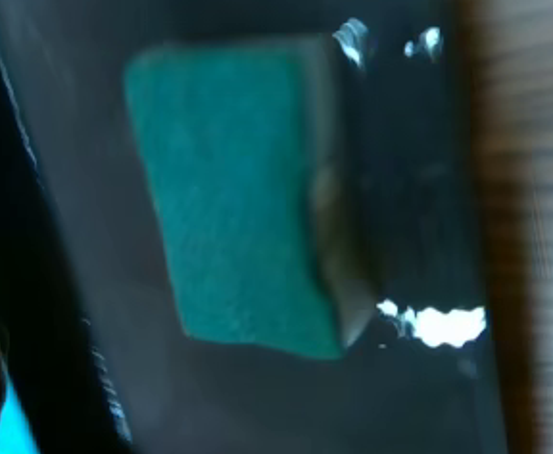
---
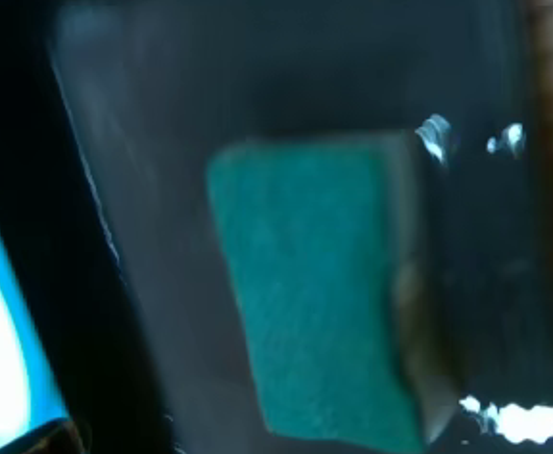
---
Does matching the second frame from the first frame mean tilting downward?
No.
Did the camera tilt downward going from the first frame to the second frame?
No.
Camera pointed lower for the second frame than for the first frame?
No.
